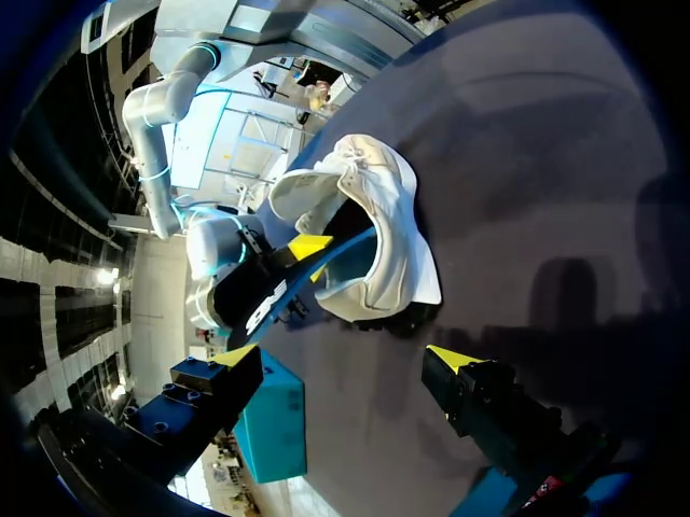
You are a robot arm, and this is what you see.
Prompt: Say which is nearer to the lens: the shoe at (389, 214) or the spot at pixel (171, 312).
Response: The shoe at (389, 214).

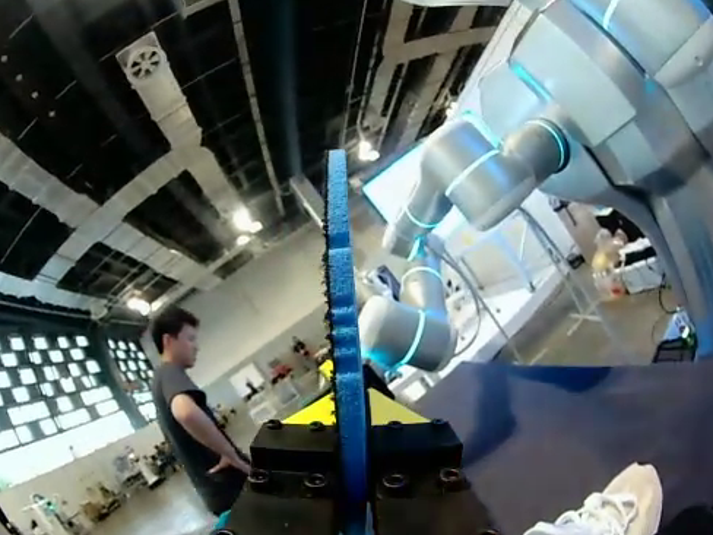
Prompt: Say which is nearer to the lens: the spot at pixel (474, 170) or the spot at pixel (272, 310).
Response: The spot at pixel (474, 170).

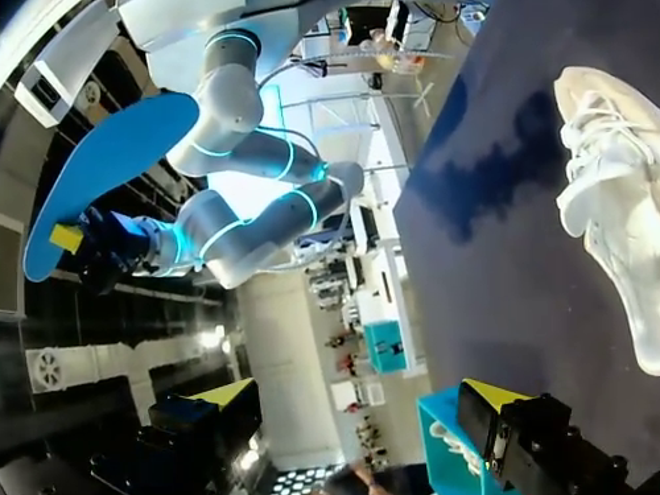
Prompt: Say which is nearer to the lens: the spot at pixel (201, 231) or the spot at pixel (276, 304).
Response: The spot at pixel (201, 231).

